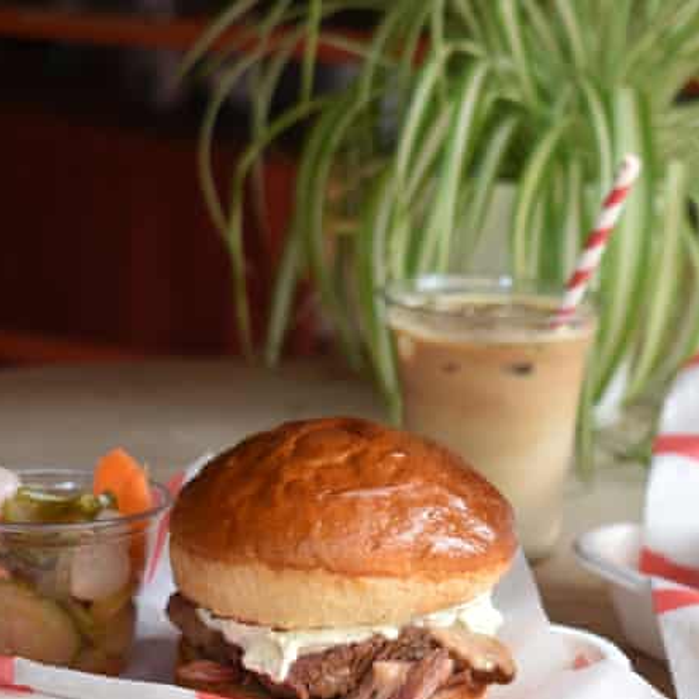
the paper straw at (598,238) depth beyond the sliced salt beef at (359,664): 272 mm
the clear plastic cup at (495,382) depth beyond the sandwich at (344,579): 308 mm
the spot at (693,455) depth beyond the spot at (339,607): 307 mm
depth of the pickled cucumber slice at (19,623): 975 mm
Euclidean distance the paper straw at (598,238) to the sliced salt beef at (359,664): 325 mm
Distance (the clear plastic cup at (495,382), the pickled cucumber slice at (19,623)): 331 mm
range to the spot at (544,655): 1000 mm
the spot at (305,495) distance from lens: 960 mm
